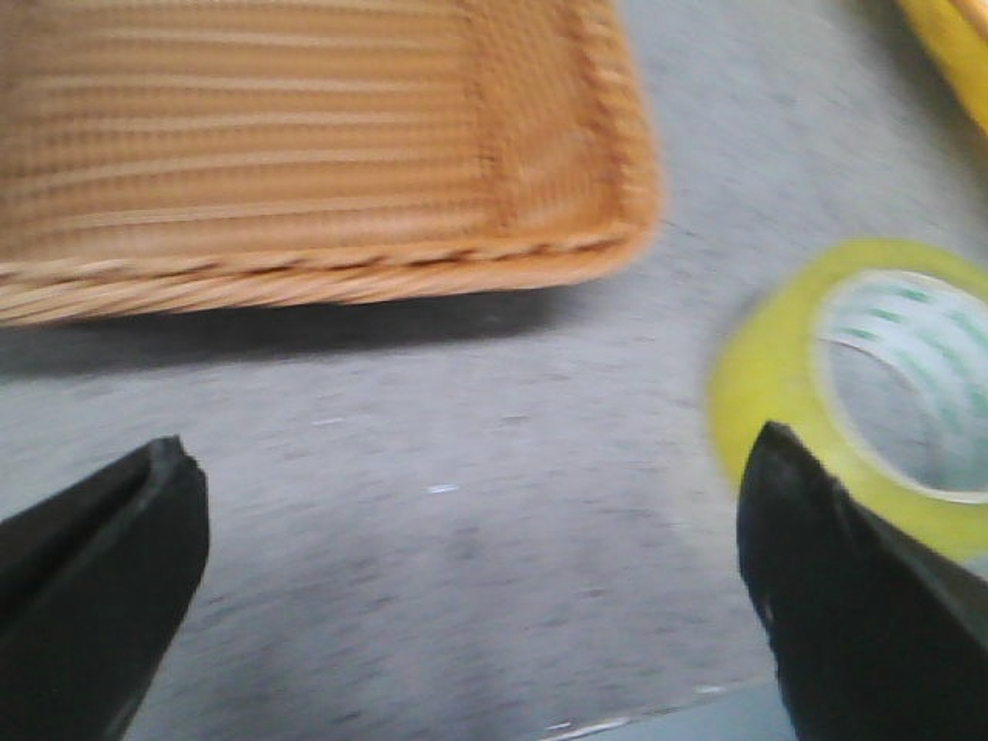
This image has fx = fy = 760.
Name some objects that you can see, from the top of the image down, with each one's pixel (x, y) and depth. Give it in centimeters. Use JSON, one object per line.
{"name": "brown wicker basket", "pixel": [156, 155], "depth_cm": 27.8}
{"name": "yellow tape roll", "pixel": [919, 309], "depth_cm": 27.5}

